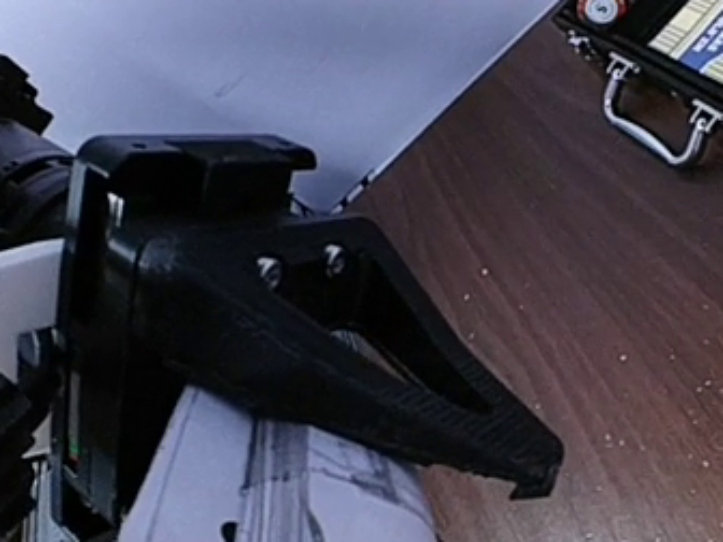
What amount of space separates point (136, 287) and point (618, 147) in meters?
0.428

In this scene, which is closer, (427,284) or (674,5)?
(674,5)

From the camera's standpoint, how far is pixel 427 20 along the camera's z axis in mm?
676

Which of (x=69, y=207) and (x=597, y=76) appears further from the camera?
(x=597, y=76)

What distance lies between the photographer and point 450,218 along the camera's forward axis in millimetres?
578

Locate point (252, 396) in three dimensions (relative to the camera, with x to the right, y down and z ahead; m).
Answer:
(-0.019, 0.022, 0.125)

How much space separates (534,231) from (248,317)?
41.0 cm

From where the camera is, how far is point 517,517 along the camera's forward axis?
1.325 feet

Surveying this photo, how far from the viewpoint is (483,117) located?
61.3 centimetres

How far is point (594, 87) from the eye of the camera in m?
0.530

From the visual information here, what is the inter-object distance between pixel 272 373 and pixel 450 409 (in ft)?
0.102

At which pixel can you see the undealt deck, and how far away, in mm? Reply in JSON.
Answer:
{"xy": [306, 540], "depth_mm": 91}

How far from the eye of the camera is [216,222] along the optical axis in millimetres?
146

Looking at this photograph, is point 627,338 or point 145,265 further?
point 627,338

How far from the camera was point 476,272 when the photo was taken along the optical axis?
0.529 metres

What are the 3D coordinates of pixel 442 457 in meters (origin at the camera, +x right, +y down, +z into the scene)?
(0.013, 0.031, 0.120)

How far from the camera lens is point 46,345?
147 millimetres

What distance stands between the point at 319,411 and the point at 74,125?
0.619m
